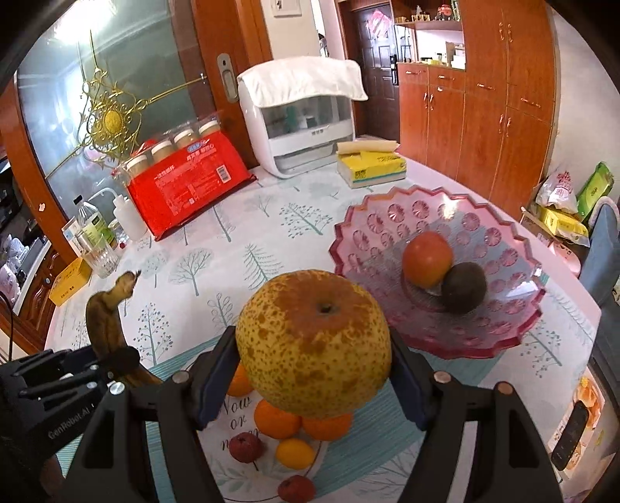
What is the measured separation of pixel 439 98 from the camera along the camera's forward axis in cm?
130.9

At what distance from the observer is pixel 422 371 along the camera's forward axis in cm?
7.6

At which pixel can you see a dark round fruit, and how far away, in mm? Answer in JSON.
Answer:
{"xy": [463, 286], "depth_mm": 220}

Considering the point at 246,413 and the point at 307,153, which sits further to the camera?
the point at 307,153

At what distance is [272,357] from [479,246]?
13.35 inches

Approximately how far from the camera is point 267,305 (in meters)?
0.090

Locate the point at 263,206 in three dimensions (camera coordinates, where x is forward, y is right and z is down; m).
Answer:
(0.489, -0.101, -0.129)

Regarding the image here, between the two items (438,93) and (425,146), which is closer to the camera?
(438,93)

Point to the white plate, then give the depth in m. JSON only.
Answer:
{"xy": [233, 422], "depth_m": 0.206}

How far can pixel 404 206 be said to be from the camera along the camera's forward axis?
13.19 inches

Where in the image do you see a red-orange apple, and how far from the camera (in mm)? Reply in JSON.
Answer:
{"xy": [426, 257], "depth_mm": 247}

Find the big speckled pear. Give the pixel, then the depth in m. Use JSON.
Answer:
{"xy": [314, 344], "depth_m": 0.075}

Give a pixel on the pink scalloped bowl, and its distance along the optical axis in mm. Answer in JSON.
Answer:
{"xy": [388, 217], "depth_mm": 331}

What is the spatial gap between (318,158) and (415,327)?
1.637 feet

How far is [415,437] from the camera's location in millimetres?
169

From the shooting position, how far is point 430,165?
1.813 m

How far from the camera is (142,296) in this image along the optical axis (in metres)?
0.359

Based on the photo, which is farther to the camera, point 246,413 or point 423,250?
point 423,250

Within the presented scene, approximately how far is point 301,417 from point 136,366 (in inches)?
5.89

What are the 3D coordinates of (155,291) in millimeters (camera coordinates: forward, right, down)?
(363, -281, 45)

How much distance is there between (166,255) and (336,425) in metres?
0.446

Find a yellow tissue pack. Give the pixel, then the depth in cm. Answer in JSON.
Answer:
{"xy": [368, 166], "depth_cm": 44.8}

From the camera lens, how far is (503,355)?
0.649ft
